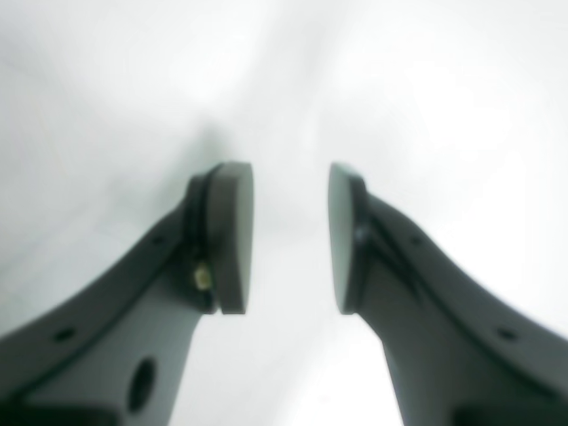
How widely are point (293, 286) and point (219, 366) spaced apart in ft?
0.196

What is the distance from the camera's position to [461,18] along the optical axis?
0.225 m

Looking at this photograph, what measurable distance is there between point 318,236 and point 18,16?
21.7cm

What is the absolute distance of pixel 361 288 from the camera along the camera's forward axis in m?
0.096

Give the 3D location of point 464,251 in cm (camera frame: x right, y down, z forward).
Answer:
(10.6, 2.3, 21.1)

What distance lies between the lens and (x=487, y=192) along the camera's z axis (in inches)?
8.51

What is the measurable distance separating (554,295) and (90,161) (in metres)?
0.284

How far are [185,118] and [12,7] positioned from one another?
0.398ft

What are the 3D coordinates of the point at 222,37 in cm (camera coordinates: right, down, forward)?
(-3.7, -10.6, 21.5)

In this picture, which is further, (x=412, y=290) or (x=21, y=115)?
(x=21, y=115)

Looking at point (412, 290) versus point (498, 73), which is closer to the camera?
point (412, 290)

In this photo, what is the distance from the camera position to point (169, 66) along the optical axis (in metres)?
0.211

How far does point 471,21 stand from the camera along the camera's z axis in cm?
22.5

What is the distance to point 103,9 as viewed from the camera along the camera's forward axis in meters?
0.211

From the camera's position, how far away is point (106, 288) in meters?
0.070

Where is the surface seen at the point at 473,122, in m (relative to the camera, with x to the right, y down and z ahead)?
(0.118, -0.056, 0.220)

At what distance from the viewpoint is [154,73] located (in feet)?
0.689

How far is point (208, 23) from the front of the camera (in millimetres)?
215

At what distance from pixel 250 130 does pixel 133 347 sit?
162mm

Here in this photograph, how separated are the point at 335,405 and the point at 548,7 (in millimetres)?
284

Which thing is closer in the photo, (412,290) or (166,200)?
(412,290)
